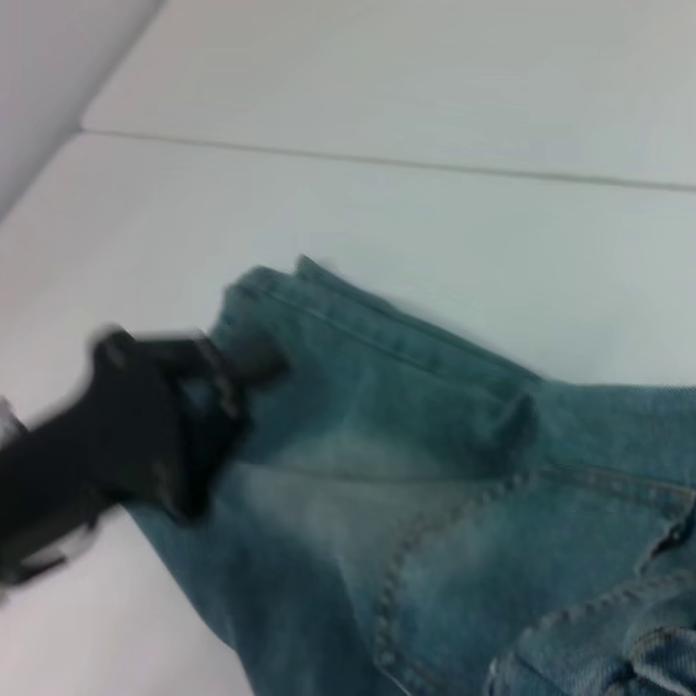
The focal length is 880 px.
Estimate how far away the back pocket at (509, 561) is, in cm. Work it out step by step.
True size ≈ 13.6 cm
Endpoints: (375, 661), (626, 475)
Size in pixels = √((626 − 375)² + (661 − 475)²) = 312 px
Distance = focal length × true size / size in pixels = 880 × 13.6 / 312 = 38.4 cm
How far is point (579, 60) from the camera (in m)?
0.54
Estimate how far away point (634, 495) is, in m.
0.36
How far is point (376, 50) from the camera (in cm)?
67.0
